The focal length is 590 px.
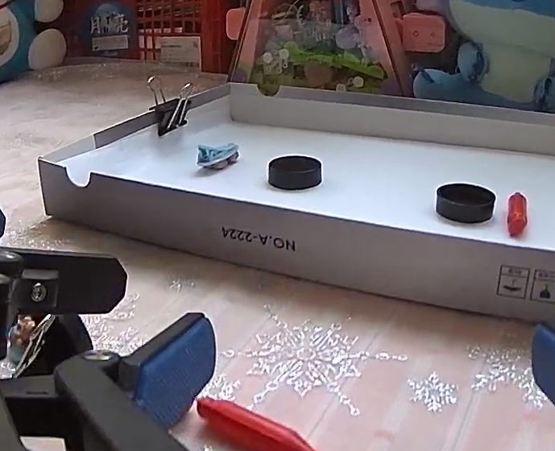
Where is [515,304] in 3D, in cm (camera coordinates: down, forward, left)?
(3.4, 23.3, -9.7)

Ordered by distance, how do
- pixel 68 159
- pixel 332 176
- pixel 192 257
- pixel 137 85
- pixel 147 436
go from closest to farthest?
1. pixel 147 436
2. pixel 192 257
3. pixel 68 159
4. pixel 332 176
5. pixel 137 85

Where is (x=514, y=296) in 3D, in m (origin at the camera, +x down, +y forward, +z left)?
(0.030, 0.232, -0.096)

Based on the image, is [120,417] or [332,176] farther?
[332,176]

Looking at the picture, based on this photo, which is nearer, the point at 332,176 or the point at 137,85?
the point at 332,176

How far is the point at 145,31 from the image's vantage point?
0.720 m

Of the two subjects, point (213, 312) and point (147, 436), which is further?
point (213, 312)

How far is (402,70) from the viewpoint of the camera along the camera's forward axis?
51.5 cm

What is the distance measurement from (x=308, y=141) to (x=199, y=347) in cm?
35.0

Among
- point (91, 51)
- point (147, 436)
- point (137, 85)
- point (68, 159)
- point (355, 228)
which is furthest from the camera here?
point (91, 51)

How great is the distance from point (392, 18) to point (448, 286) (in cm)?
35.0

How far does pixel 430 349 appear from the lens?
227mm

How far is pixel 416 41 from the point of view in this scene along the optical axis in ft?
1.695

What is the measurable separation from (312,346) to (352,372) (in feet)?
0.071

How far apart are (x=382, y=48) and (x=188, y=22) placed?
0.927 ft

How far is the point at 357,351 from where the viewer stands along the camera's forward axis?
0.748 feet

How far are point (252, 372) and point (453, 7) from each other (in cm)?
38.5

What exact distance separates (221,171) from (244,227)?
13.1 centimetres

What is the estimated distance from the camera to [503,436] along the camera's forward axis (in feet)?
0.595

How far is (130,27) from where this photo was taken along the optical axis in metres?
0.730

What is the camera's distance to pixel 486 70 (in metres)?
0.465

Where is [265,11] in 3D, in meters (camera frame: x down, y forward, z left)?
(-0.202, 0.548, 0.015)

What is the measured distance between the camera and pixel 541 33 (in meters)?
0.432
